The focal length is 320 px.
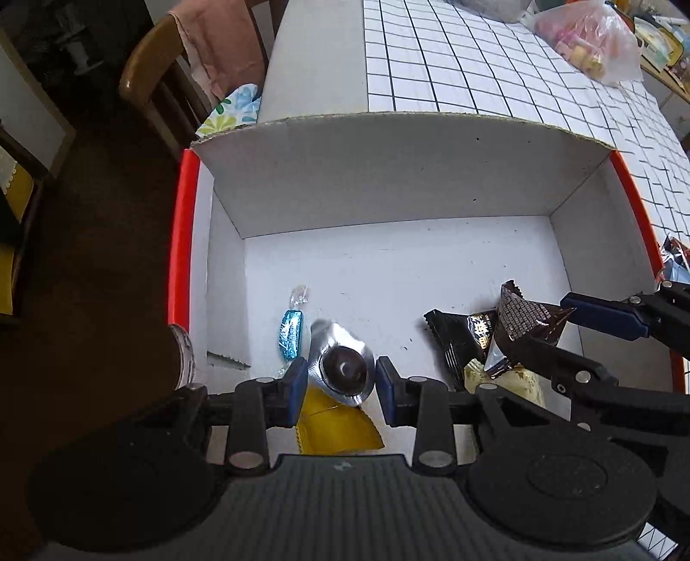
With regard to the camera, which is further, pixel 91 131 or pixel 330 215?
pixel 91 131

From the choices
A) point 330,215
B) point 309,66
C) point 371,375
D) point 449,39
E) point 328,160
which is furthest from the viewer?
point 449,39

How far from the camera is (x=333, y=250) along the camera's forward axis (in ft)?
0.78

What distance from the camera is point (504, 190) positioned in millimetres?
211

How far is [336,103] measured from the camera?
0.29 metres

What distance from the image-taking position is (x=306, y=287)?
0.754ft

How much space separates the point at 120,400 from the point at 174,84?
0.99 m

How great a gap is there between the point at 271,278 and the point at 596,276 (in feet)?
0.83

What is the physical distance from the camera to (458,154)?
17.3 centimetres

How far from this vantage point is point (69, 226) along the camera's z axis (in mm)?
1064

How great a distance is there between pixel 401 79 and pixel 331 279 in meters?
0.25

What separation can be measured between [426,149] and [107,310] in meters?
1.22

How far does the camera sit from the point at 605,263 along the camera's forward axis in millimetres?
182

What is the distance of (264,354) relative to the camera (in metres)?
0.22

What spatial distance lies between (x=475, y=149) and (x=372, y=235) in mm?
102

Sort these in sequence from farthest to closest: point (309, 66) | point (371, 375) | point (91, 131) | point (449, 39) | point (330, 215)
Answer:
point (91, 131)
point (449, 39)
point (309, 66)
point (330, 215)
point (371, 375)

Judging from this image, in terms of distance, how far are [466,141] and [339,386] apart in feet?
0.49

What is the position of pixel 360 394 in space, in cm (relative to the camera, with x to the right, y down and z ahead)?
(0.9, 4.9, 14.3)

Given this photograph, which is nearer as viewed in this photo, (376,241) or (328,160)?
(328,160)

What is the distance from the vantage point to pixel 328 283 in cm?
23.1

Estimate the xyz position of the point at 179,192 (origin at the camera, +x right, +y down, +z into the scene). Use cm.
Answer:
(-7.5, -4.4, 13.2)

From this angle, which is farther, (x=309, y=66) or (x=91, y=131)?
(x=91, y=131)

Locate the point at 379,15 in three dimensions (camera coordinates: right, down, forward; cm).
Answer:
(5.6, -40.0, 34.8)
